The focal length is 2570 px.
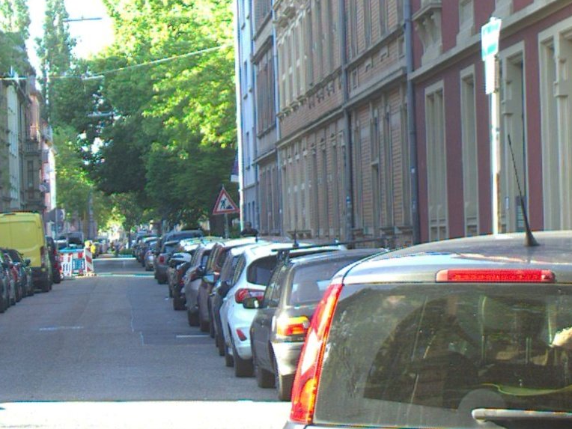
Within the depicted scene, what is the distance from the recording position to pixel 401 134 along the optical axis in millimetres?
51319

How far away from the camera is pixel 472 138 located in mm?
39517

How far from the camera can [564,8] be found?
97.8ft

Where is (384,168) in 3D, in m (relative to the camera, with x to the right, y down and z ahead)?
(2.09, -0.97, 54.76)

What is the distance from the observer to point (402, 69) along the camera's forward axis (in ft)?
164

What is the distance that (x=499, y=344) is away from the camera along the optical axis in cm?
712

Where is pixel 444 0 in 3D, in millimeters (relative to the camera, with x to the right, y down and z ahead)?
(2596, -3497, 42433)

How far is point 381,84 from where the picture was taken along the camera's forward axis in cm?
5393

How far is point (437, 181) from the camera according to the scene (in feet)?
143

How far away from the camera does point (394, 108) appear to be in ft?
166

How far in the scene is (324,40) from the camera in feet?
229
